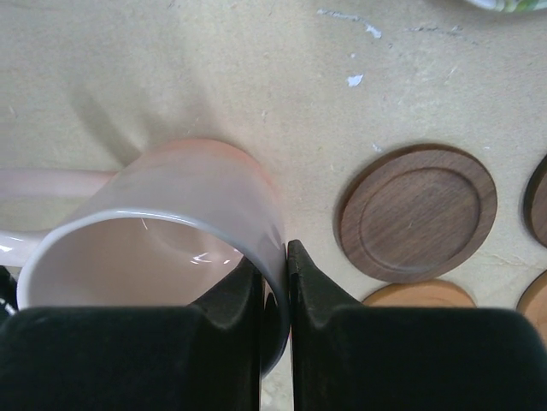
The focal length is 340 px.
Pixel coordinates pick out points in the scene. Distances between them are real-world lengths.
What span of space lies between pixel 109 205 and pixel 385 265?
161mm

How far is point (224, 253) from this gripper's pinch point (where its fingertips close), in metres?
0.053

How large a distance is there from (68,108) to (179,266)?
0.316 ft

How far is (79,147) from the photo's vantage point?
0.174 meters

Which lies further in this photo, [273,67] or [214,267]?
[214,267]

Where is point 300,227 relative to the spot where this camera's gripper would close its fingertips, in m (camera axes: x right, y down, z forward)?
(0.014, -0.006, 0.049)

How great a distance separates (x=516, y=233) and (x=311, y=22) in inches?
6.76

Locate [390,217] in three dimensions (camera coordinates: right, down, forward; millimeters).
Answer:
(63, 4, 189)

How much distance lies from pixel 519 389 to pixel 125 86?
0.177 m

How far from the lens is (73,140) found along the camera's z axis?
0.172m

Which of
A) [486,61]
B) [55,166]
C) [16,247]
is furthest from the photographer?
[55,166]

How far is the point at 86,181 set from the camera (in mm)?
181

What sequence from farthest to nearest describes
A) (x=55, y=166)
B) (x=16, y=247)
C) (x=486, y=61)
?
(x=55, y=166) → (x=486, y=61) → (x=16, y=247)

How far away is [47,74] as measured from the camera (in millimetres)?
156

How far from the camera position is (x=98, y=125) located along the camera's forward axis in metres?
0.168

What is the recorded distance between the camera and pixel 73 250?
118 millimetres

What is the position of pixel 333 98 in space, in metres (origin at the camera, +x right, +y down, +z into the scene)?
(0.027, -0.054, 0.163)

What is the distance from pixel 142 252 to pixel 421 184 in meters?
0.150

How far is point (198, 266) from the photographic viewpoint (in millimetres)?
187

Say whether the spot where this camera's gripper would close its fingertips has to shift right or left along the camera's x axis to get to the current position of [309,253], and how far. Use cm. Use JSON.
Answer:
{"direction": "right", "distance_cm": 2.0}

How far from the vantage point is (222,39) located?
150mm

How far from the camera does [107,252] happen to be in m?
0.144

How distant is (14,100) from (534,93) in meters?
0.255

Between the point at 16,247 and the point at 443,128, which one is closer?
the point at 16,247

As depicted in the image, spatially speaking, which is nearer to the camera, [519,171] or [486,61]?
[486,61]

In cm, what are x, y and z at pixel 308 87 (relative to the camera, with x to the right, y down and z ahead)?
(1.4, -5.8, 16.1)

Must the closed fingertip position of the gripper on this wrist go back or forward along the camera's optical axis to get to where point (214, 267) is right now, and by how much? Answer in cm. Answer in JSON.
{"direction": "forward", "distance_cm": 4.0}
